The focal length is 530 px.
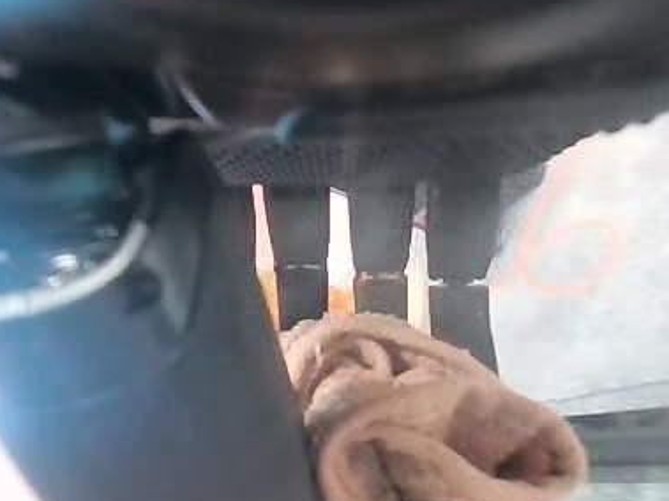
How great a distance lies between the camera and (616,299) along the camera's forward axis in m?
0.717

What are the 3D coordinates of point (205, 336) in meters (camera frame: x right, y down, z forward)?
(-0.015, 0.010, 0.063)

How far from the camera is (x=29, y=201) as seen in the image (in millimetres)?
57

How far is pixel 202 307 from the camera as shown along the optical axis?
0.203 feet

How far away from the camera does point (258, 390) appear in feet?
0.235

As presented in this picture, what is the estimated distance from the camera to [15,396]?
0.056 metres

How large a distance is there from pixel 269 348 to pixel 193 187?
0.082 ft

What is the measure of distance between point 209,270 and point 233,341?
10 mm

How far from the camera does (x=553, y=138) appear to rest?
0.064m

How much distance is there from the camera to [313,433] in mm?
90

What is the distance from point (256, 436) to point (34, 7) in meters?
0.054

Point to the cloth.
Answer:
[426, 473]

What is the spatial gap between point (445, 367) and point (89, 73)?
0.232 ft

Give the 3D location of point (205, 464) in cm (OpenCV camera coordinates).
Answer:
(-1.7, 2.8, 6.7)

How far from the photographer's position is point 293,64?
55 millimetres
